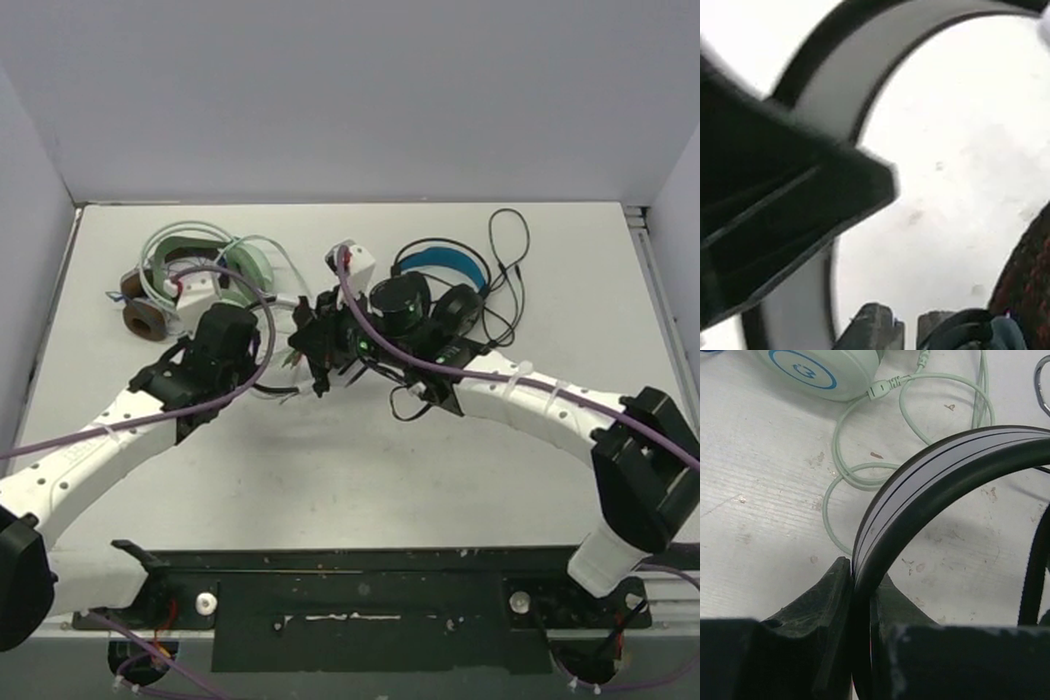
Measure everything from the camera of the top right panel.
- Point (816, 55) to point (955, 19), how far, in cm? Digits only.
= 4.0
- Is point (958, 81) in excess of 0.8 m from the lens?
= No.
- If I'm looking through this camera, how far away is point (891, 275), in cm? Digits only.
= 39.1
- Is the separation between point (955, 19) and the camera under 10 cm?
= No.
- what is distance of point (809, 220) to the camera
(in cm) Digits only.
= 21.6
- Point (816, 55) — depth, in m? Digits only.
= 0.204
